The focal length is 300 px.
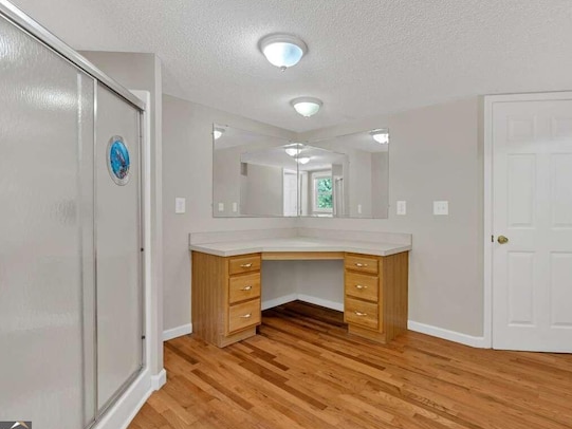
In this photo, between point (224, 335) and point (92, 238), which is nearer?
point (92, 238)

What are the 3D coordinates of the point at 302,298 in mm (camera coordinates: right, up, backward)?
(231, -1093, -3931)

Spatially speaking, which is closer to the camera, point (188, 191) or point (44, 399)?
point (44, 399)

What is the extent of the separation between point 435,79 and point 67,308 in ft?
8.64

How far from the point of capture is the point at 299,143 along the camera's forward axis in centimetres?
386

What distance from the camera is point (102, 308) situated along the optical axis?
1563 mm

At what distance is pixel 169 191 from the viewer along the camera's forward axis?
8.94ft

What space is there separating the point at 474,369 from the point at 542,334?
2.63 feet

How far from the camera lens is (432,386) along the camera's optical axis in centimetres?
195

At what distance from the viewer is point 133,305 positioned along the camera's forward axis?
73.9 inches

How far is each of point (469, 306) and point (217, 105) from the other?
2954mm

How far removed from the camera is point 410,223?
2937mm

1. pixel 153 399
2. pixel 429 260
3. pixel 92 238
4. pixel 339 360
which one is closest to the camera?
pixel 92 238

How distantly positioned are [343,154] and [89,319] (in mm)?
2878

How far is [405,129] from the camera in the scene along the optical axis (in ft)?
9.75

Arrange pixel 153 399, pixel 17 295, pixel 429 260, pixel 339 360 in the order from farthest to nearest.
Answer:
pixel 429 260 → pixel 339 360 → pixel 153 399 → pixel 17 295

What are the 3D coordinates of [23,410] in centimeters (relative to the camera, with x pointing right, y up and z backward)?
(-89, -67, -108)

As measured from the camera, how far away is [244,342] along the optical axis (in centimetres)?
267

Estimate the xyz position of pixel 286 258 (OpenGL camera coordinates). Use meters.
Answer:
(0.01, -0.40, -2.79)

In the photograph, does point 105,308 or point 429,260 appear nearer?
point 105,308

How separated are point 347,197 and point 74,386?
287 centimetres

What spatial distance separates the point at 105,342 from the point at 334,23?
6.66 ft

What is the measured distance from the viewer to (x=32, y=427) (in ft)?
3.66
